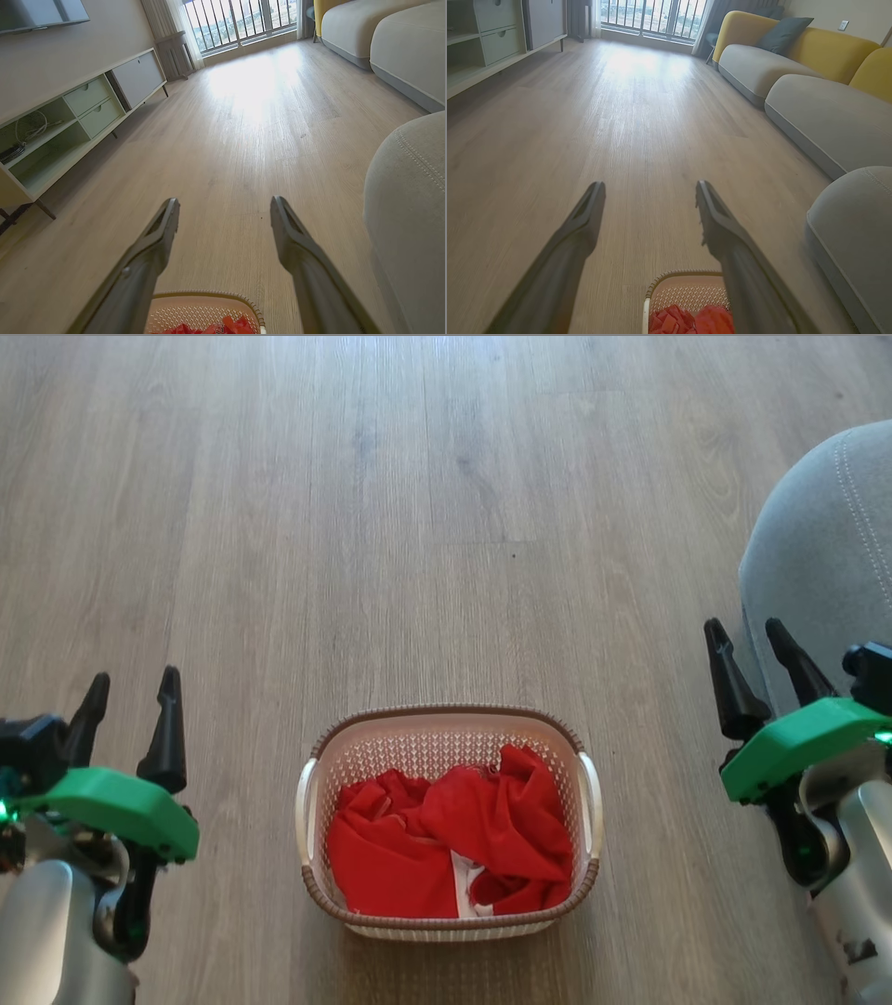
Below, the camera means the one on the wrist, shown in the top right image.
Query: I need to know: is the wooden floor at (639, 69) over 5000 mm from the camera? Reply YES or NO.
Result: NO.
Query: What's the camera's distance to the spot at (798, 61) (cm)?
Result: 214.9 cm.
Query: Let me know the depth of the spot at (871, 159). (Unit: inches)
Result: 38.1 in.
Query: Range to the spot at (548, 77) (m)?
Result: 1.623 m.
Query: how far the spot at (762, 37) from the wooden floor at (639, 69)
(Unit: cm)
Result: 146.3 cm.
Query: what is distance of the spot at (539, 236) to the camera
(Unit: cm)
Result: 62.9 cm.
